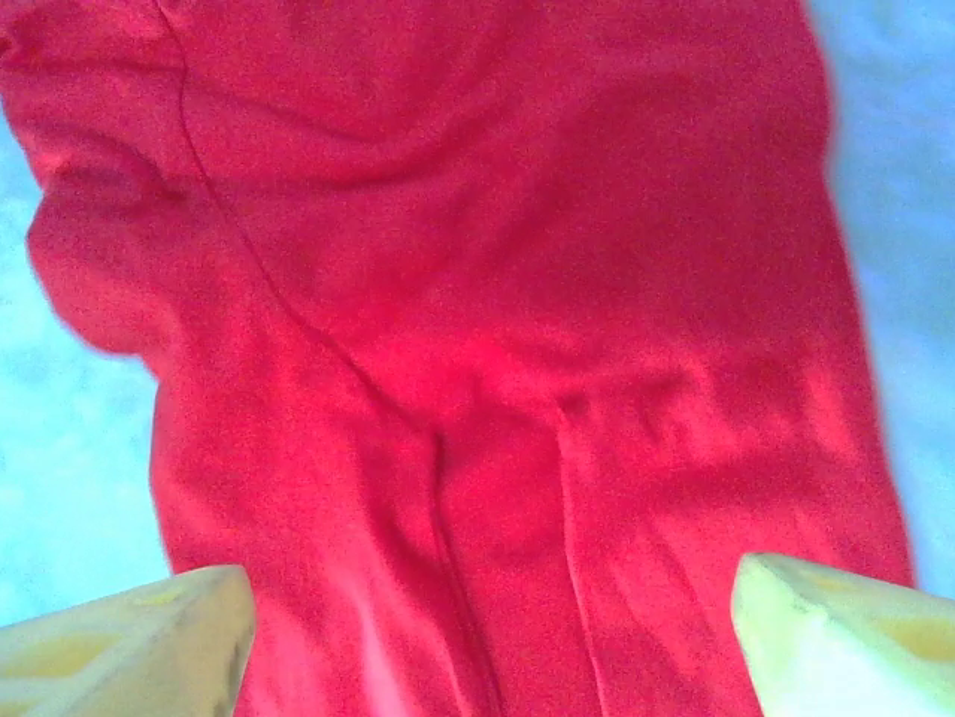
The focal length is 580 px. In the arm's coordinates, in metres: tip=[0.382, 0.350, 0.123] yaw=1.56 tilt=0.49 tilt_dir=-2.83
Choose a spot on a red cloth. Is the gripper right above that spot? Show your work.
Red cloth: at (479, 287)
Going straight down, the gripper lands at: (540, 481)
Offset right in the image ~ -0.017 m
Offset up in the image ~ 0.063 m
Image right, in the arm's axes = (cos(yaw), sin(yaw)) = (cos(1.56), sin(1.56)) = (0.011, 1.000)
Image up, in the arm's axes = (-sin(yaw), cos(yaw)) = (-1.000, 0.011)
Move = offset right * image right + offset up * image up = -0.017 * (0.011, 1.000) + 0.063 * (-1.000, 0.011) = (-0.063, -0.016) m
Target = tip + move = (0.382, 0.350) + (-0.063, -0.016) = (0.319, 0.334) m
Length of the move = sqrt((-0.063)**2 + (-0.016)**2) = 0.065 m
Lined up (within 0.02 m)? 0.065 >= 0.02, so no
